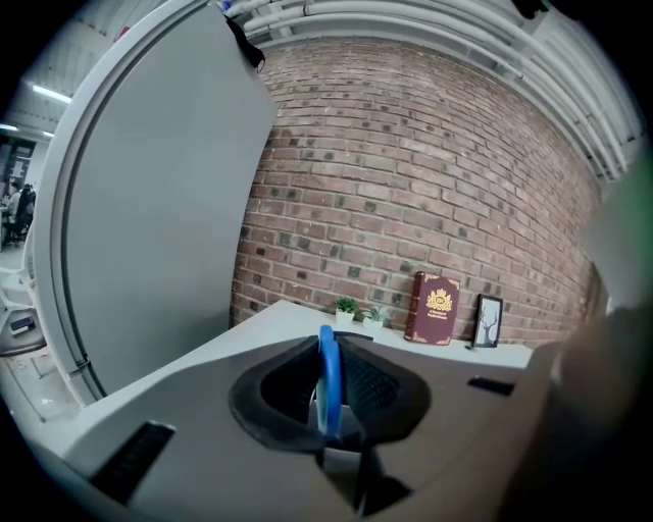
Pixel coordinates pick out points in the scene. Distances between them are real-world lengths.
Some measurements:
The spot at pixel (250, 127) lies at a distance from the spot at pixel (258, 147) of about 8 cm.
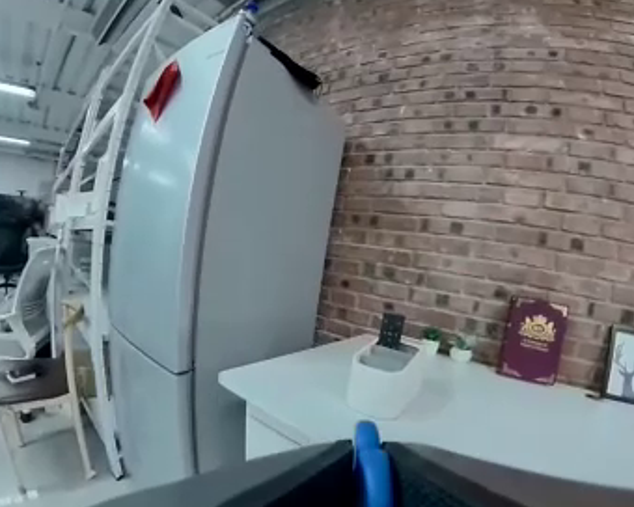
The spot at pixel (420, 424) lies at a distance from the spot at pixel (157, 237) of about 70 cm.
